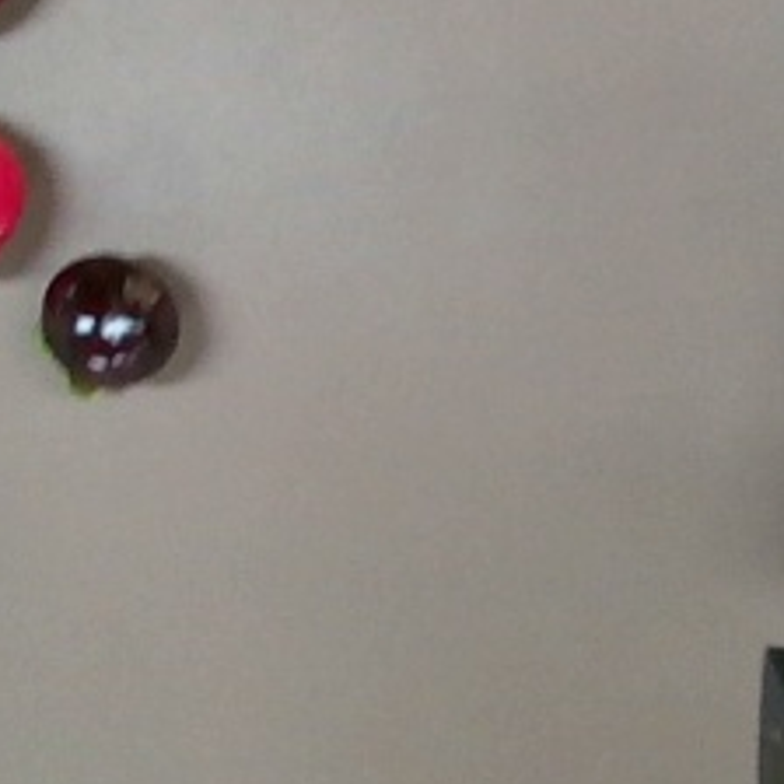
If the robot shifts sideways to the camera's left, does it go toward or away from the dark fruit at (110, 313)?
toward
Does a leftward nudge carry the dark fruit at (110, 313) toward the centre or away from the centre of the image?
away from the centre
